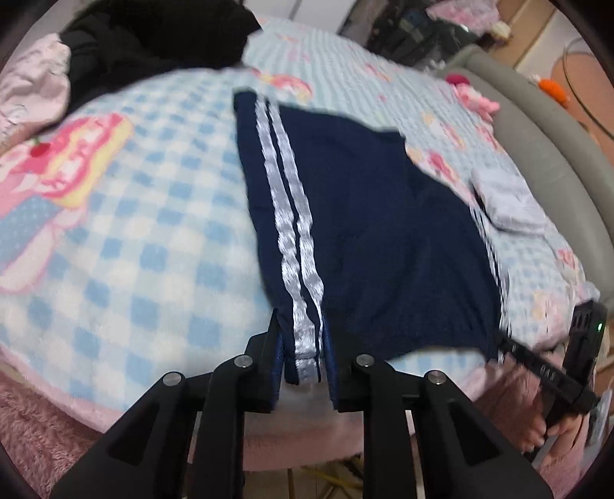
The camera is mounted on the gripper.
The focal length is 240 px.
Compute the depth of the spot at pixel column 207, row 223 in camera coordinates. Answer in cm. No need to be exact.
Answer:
13 centimeters
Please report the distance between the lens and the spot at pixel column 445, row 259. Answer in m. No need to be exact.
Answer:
0.20 meters
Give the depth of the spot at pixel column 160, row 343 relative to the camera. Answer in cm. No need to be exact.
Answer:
9 centimeters
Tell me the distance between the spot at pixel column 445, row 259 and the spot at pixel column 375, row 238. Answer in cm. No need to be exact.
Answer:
9 centimeters
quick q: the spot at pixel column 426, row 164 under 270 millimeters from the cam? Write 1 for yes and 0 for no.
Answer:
0
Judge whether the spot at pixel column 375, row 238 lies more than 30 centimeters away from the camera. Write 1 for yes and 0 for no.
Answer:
0
